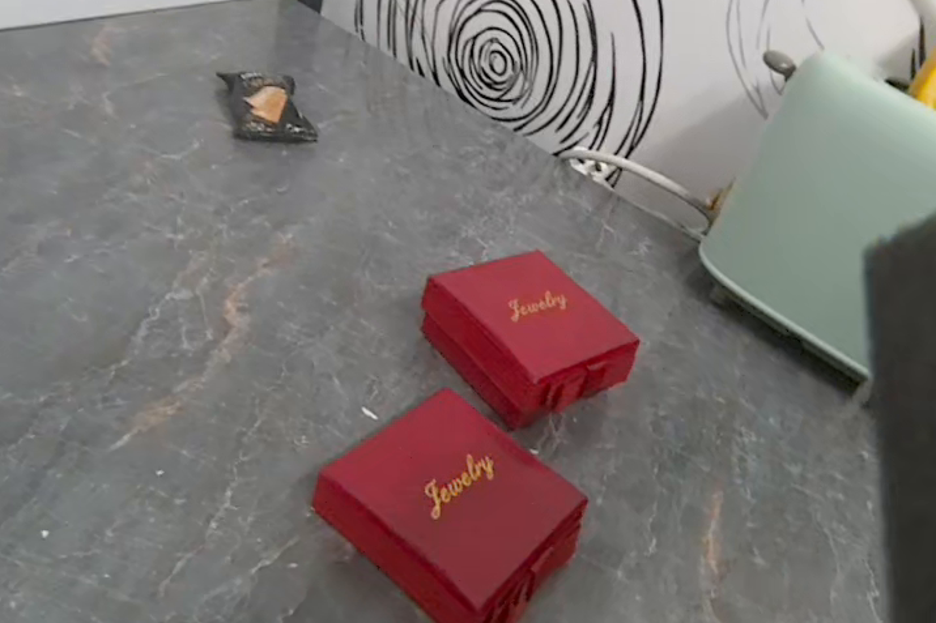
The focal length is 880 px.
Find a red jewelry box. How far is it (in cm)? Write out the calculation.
Position in the image: (518, 327)
Edges: (465, 269), (586, 395)
Size in pixels = √((586 - 465)² + (395 - 269)²) = 175 px
Physical size ≈ 8.9 cm
Depth = focal length · physical size / size in pixels = 880 · 8.9 / 175 = 44.8 cm
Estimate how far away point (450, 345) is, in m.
0.461
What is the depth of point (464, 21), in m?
0.790
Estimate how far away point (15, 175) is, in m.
0.473
